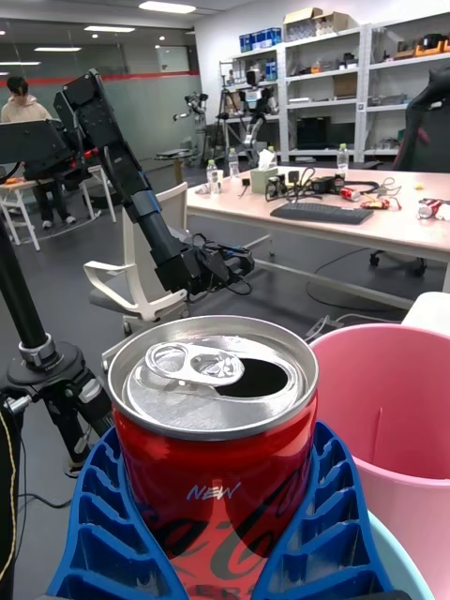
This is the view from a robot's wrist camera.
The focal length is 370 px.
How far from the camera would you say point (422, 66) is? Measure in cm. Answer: Approx. 529.5cm
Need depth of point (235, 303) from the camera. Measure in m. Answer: Approx. 2.599m
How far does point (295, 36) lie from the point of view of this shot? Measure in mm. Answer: Approx. 6001mm
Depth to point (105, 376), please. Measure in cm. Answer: Approx. 199.7cm
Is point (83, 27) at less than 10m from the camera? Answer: Yes
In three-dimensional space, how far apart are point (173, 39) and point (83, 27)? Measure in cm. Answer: Approx. 166.0cm
